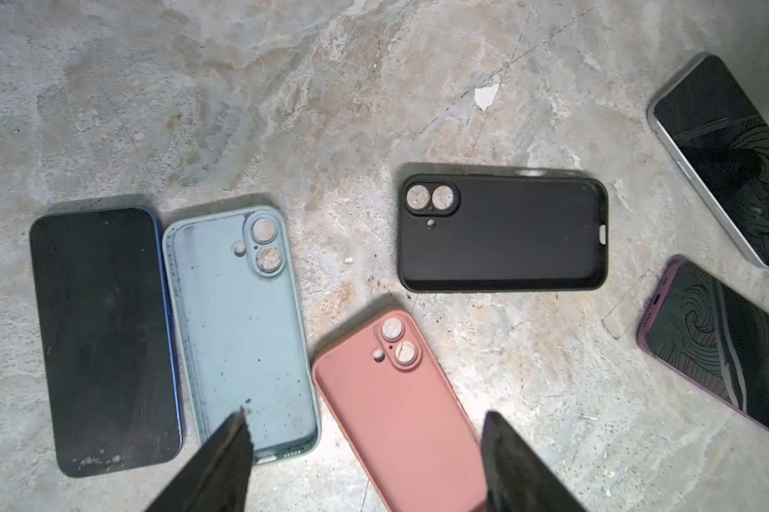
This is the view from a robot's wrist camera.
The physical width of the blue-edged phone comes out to 73 mm.
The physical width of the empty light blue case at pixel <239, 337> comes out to 77 mm.
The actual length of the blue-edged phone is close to 148 mm.
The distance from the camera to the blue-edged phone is 214 mm.
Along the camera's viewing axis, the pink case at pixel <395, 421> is 241 mm out.
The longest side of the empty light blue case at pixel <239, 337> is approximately 152 mm.
